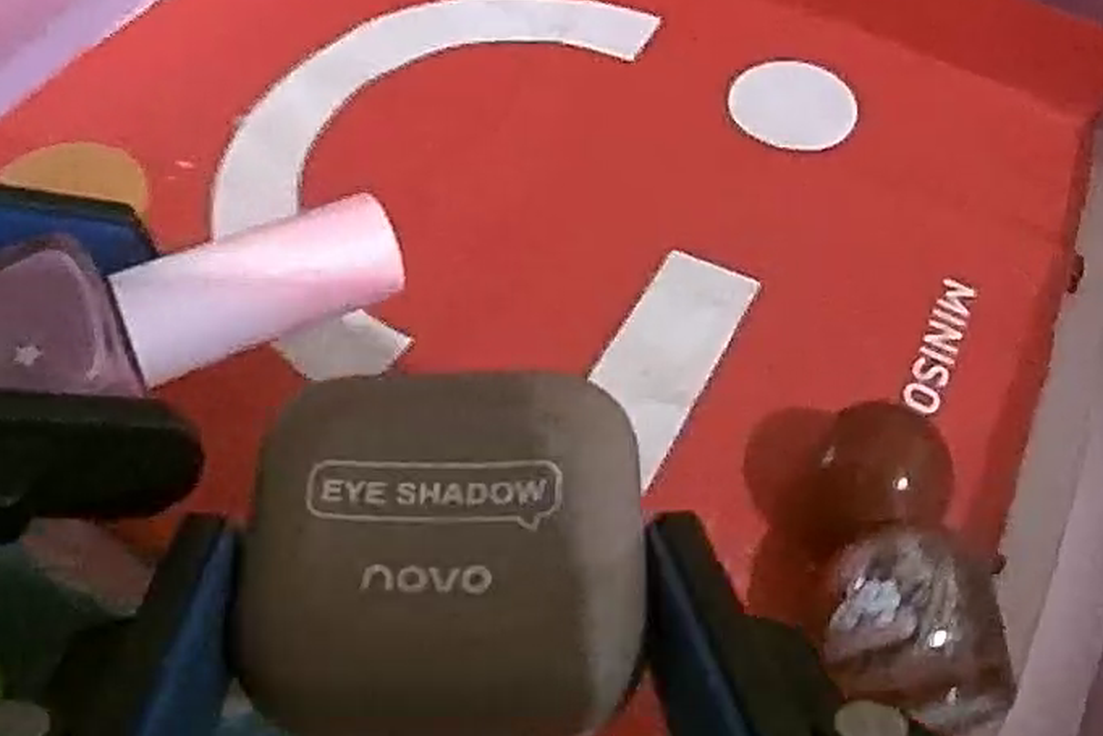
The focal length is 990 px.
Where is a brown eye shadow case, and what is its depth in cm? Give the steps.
Position in the image: (440, 558)
Edge pixels: (241, 560), (646, 560)
Size in the image = 646 − 241 = 405 px
True size ≈ 4.6 cm
Depth = focal length × true size / size in the image = 990 × 4.6 / 405 = 11.2 cm
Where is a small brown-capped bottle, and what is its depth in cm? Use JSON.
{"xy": [895, 558], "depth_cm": 13.0}
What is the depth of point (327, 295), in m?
0.14
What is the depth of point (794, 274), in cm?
19.7
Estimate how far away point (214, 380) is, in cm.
19.2
